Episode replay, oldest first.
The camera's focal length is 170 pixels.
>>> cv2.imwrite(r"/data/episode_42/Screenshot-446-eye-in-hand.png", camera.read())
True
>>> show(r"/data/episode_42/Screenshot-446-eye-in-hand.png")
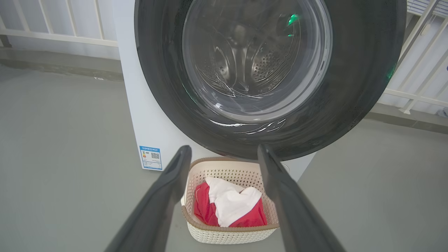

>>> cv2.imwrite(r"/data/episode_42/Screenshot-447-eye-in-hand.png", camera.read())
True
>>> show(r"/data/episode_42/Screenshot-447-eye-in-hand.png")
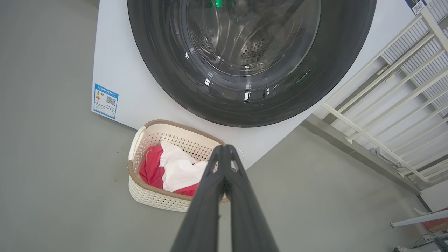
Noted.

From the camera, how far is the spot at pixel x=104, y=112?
~54.9 cm
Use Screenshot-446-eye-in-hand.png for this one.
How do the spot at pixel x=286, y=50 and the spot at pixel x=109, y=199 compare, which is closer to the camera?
The spot at pixel x=286, y=50
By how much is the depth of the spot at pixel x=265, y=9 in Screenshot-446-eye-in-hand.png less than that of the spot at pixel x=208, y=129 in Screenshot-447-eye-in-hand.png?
21.9 cm
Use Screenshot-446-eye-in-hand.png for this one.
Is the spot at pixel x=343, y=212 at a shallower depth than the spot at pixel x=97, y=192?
No
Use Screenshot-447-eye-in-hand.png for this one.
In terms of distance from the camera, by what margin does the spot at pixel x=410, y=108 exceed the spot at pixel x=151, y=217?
~104.0 cm
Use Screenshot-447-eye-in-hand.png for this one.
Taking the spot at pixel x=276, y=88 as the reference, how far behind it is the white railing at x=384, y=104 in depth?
~106.8 cm
